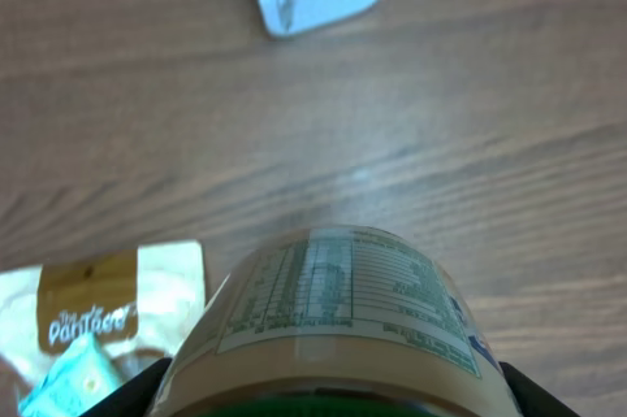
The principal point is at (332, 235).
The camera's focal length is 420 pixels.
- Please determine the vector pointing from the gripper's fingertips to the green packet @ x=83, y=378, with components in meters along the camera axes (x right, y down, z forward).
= (-0.153, 0.055, 0.164)
